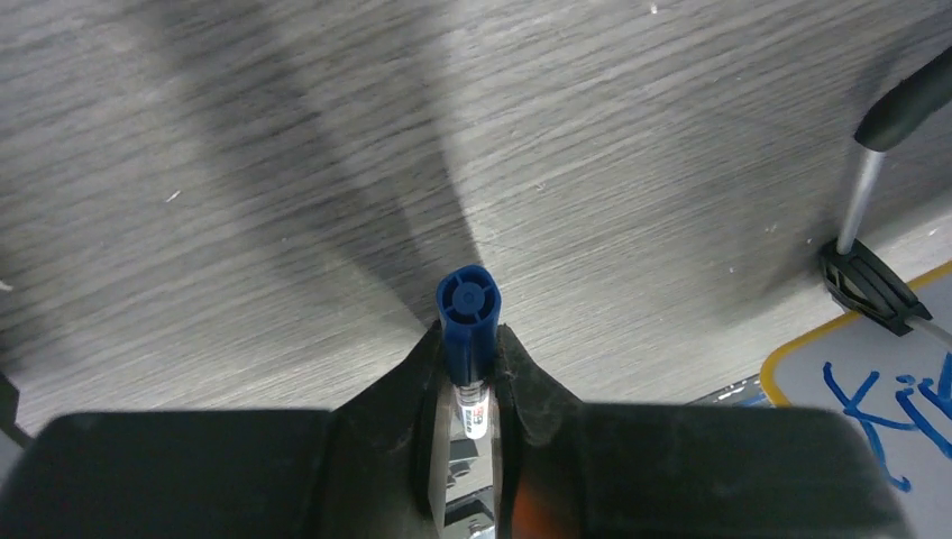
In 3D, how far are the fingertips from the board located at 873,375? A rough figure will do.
about 0.16 meters
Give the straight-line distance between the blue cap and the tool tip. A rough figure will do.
about 0.05 meters
